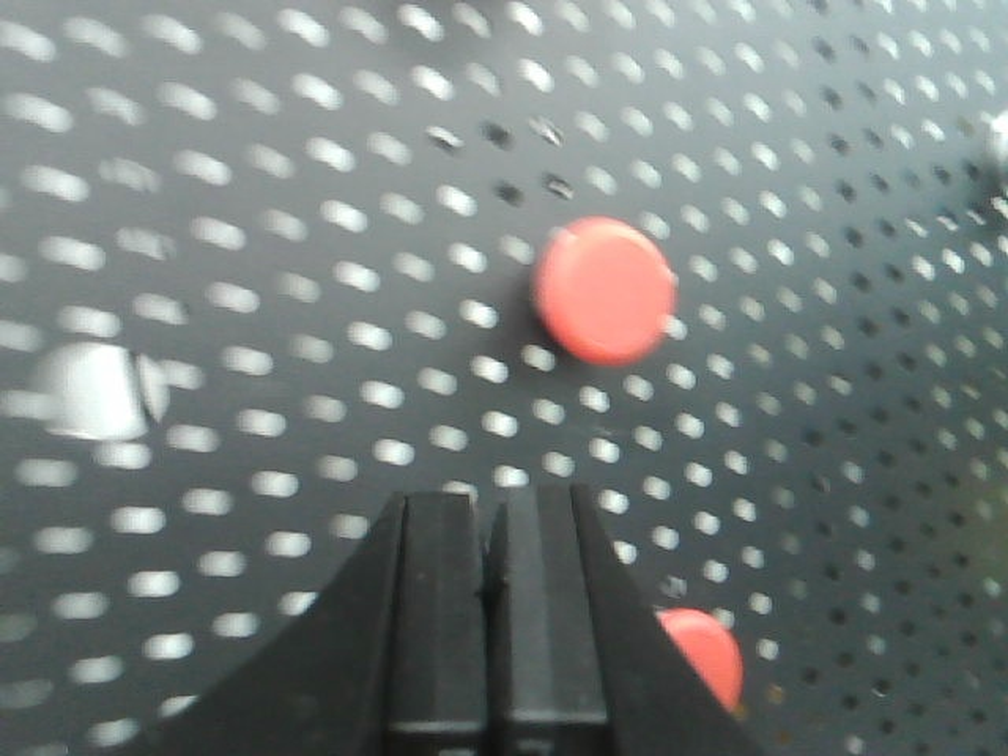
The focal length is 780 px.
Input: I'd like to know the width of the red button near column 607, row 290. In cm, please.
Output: 4
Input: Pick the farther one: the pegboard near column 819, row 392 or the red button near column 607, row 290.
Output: pegboard
